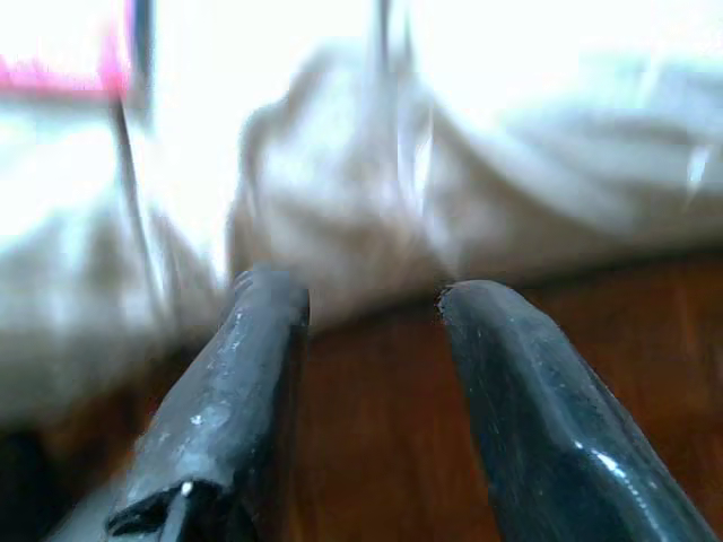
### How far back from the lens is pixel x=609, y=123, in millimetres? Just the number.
245

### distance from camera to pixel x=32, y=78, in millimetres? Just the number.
193

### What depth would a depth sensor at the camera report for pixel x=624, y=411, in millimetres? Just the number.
63

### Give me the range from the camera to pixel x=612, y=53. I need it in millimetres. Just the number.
235

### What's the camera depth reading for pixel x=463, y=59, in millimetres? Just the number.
224

